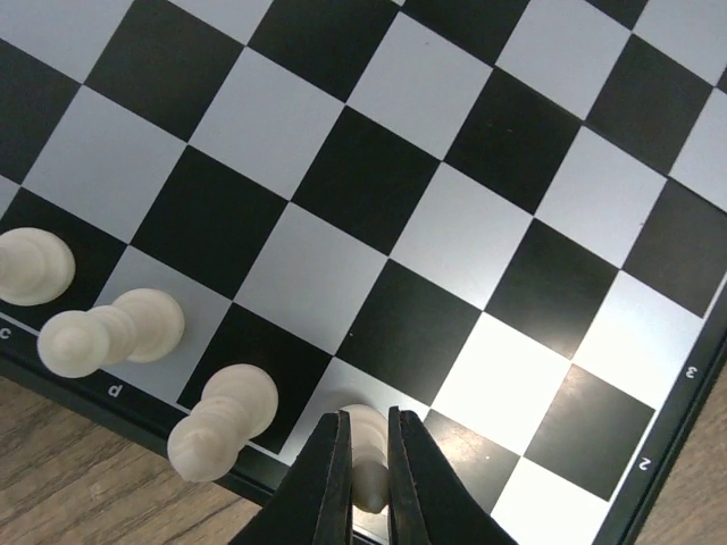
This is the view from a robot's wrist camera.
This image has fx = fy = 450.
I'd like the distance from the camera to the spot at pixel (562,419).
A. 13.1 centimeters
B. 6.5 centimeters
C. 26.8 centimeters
A
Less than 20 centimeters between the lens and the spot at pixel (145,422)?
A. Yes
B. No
A
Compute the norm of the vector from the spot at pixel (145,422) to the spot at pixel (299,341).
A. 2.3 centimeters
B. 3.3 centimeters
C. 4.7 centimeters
C
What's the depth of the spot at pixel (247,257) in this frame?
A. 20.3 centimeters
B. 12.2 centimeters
B
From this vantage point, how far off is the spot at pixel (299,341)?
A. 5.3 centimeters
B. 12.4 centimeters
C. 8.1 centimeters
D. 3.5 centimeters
B
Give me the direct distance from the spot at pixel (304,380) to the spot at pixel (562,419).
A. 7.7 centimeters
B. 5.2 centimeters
A
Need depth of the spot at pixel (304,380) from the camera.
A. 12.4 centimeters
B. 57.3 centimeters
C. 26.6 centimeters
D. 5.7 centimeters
A
